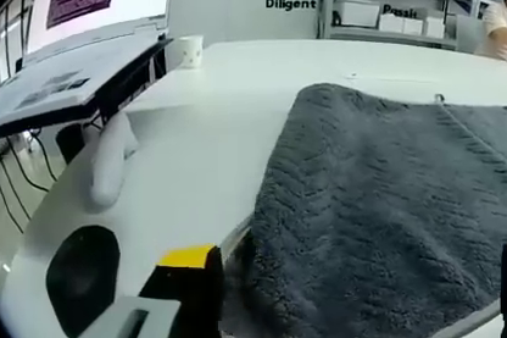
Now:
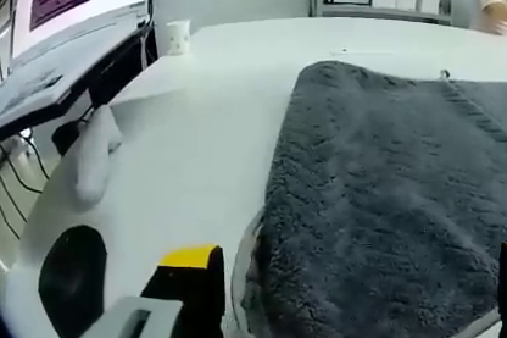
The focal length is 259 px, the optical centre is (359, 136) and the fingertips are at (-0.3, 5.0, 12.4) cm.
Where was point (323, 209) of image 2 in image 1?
[307, 216]
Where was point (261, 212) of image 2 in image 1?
[250, 217]
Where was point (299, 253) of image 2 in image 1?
[280, 252]
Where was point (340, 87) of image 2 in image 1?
[335, 108]
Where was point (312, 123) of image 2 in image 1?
[305, 140]
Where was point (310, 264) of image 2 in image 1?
[289, 263]
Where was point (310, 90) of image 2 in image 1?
[305, 110]
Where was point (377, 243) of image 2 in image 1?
[356, 251]
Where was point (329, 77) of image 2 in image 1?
[325, 98]
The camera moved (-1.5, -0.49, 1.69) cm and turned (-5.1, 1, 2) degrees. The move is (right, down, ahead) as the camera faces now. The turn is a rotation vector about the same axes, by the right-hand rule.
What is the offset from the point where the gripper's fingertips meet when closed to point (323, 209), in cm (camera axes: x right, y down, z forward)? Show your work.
Same point in image 1: (307, 216)
Lens distortion: too large to triangulate
Estimated depth ≈ 17.1 cm
Right of the camera ≈ -2.5 cm
Down from the camera ≈ 5.0 cm
From the fingertips = (right, down, depth) - fingertips = (-2.5, 5.0, 17.1) - (-0.3, 5.0, 12.4) = (-2.2, 0.0, 4.7) cm
Would closing now pinch that exact spot? no
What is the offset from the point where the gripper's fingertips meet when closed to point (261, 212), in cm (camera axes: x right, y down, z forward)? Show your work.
Same point in image 1: (250, 217)
Lens distortion: too large to triangulate
Estimated depth ≈ 15.6 cm
Right of the camera ≈ -6.5 cm
Down from the camera ≈ 5.0 cm
From the fingertips = (right, down, depth) - fingertips = (-6.5, 5.0, 15.6) - (-0.3, 5.0, 12.4) = (-6.2, 0.0, 3.2) cm
Would closing now pinch that exact spot? no
